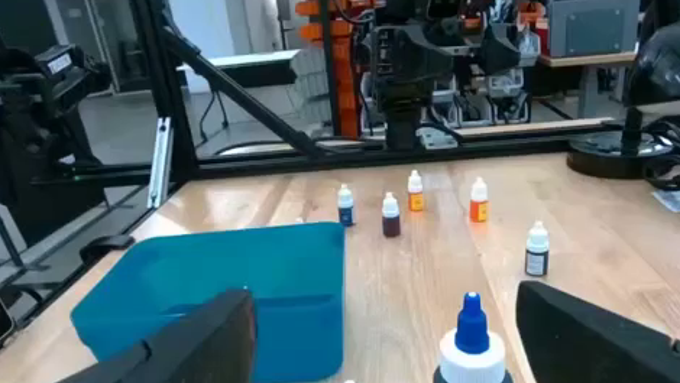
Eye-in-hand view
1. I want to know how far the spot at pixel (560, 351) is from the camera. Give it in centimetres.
9
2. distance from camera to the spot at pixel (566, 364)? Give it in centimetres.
8
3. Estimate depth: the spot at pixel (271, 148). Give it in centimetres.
86
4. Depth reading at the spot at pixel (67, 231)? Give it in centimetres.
302
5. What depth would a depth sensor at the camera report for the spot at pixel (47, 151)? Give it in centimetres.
68
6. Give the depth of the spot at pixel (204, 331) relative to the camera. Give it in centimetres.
8
